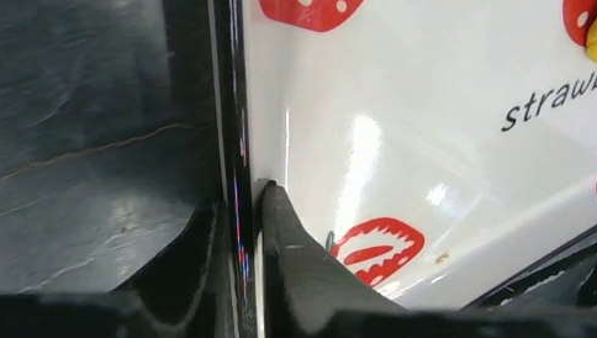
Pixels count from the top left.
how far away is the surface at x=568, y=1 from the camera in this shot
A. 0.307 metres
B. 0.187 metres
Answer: B.
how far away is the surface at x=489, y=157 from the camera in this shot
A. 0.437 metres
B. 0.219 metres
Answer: B.
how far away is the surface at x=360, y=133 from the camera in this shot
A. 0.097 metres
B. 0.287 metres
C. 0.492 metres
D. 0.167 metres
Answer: D.
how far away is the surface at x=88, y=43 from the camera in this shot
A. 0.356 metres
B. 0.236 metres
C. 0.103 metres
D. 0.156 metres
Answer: C.
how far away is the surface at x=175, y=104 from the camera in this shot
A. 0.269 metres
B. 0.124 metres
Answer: B.
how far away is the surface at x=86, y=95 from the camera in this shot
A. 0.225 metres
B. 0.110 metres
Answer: B.
